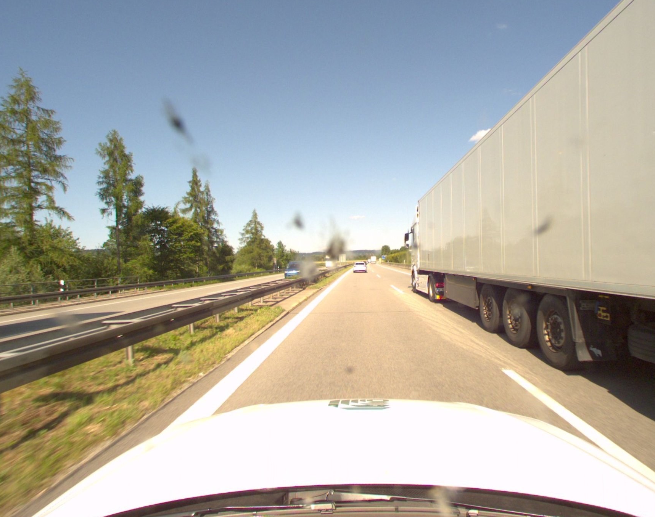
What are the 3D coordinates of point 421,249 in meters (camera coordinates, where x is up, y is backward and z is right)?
(0.36, -14.68, 3.85)

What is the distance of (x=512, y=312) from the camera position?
6.26m

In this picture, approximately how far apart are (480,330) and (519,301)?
1.56 metres

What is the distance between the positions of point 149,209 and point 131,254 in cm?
591

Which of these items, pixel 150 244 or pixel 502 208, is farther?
pixel 150 244

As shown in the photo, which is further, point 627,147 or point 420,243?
point 420,243

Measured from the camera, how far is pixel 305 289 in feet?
63.2

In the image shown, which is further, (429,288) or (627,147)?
(429,288)

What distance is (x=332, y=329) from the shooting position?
8241mm

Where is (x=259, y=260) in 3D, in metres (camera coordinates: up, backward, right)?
(-0.48, -71.57, -12.49)

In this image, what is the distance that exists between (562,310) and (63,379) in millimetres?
6573

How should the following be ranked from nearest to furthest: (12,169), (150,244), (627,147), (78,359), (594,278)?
(627,147), (594,278), (78,359), (12,169), (150,244)

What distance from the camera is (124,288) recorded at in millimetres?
25773

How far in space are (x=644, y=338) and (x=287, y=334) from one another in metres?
5.91

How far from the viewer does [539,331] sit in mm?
5387

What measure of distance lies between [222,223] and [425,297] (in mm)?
41167

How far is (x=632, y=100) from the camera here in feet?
10.7

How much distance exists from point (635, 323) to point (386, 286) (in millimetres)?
17292

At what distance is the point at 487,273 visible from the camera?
7160mm

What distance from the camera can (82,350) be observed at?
14.1 feet

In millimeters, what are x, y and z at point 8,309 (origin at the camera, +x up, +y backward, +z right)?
(-1361, -10694, -8543)

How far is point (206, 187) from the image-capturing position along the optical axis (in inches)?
1969

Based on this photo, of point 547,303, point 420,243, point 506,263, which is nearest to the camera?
point 547,303
